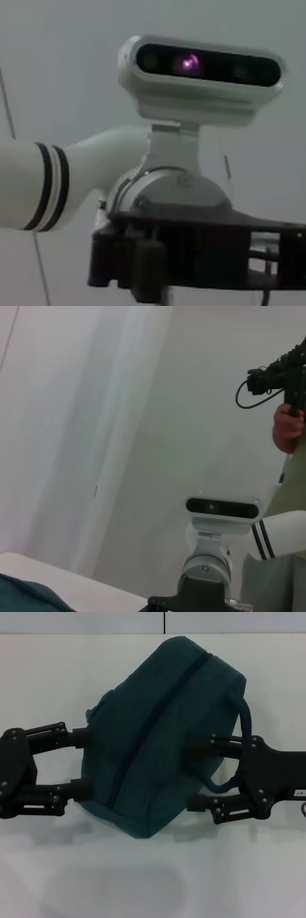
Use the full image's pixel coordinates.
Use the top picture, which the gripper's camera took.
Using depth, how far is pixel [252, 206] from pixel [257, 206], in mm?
10 millimeters.
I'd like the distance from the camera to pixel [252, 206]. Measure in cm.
145.4 centimeters.
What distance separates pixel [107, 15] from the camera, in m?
1.466 meters.
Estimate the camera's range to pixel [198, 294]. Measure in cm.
149.6 centimeters.
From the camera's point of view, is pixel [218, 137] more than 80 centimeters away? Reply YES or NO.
YES.
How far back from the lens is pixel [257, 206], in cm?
145.4 centimeters.
